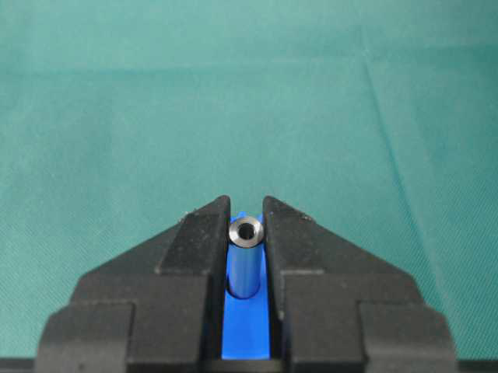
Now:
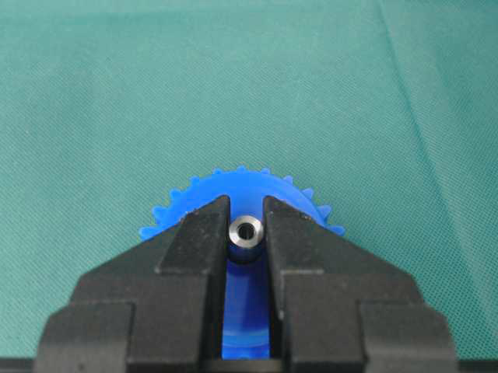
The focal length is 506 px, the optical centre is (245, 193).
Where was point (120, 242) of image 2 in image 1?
hidden
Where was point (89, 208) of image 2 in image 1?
[107, 244]
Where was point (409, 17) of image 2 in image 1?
[393, 77]
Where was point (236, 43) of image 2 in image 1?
[239, 98]
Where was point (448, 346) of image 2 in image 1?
on the gripper
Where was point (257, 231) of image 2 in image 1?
moved
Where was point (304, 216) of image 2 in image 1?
on the gripper
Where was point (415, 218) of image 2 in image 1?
[395, 257]
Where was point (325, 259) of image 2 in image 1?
on the gripper
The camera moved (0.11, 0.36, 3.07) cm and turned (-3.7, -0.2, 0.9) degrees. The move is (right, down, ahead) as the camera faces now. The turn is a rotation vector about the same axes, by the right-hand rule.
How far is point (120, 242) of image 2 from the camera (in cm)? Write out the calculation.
Match in image 1: hidden, so can't triangulate
Estimated depth ≈ 21.7 cm
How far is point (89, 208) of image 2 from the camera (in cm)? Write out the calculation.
Match in image 1: (107, 244)
Lens distortion: small
Without the rotation = (107, 244) rotated by (3.7, 0.2, -0.9) degrees = (110, 213)
Disparity in x = 110 - 89 = 21 px
Pixels from centre = 110 - 245 = -135 px
Depth = (focal length * move right - pixels from centre * move ahead) / disparity = (506 * 0.11 - (-135) * 3.07) / 21 = (55.66 - (-414.45)) / 21 = 470.11 / 21 = 22.4 cm
